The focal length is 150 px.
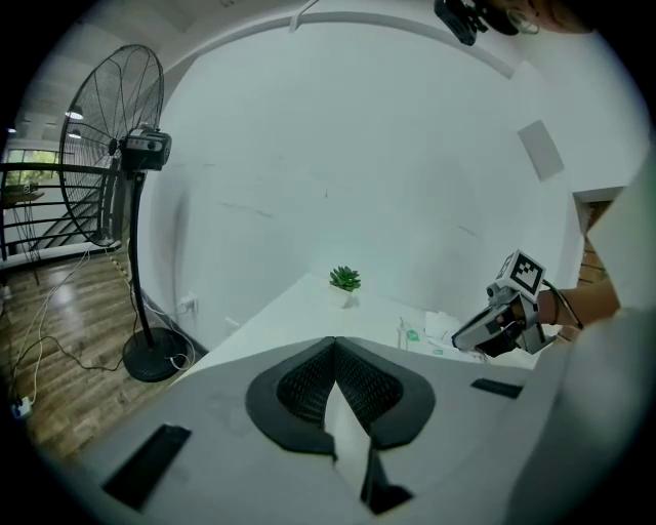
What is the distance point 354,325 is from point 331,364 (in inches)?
7.76

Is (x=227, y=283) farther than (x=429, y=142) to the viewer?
Yes

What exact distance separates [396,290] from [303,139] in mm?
580

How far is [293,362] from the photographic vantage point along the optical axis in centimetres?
6.9

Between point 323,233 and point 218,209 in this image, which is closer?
point 323,233

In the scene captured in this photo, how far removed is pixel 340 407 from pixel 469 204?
2.013ft

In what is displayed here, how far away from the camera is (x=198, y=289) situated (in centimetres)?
59.5

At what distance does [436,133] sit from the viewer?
362 mm

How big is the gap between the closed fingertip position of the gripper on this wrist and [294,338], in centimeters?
11.9

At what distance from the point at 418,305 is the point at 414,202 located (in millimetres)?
326

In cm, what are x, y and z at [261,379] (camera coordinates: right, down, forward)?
(-2.9, 5.0, 5.4)

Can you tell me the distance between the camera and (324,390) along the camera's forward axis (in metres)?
0.081

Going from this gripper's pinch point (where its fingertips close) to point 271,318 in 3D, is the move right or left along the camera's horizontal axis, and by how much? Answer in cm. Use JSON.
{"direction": "left", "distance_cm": 10.1}

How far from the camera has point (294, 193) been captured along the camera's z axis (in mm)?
467

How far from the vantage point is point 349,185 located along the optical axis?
17.26 inches

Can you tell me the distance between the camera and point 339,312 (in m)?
0.311

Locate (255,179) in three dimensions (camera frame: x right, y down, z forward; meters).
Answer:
(-0.264, -0.294, 0.477)

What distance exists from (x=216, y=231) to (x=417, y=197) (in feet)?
2.395

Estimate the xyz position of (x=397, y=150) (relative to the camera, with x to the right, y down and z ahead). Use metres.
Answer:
(0.206, -0.351, 0.396)

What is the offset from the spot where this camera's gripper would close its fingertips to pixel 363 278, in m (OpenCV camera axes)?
(0.094, -0.006, 0.367)

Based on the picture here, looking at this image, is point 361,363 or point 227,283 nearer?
point 361,363

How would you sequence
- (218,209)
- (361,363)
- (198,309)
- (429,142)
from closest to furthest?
(361,363) < (429,142) < (218,209) < (198,309)

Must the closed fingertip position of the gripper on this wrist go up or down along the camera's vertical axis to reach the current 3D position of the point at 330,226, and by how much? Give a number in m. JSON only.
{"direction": "up", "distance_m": 0.168}

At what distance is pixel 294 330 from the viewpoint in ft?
0.711

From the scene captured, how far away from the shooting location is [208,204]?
521 mm

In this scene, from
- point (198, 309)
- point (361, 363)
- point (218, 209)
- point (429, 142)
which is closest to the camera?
point (361, 363)

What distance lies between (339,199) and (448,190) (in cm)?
34.8
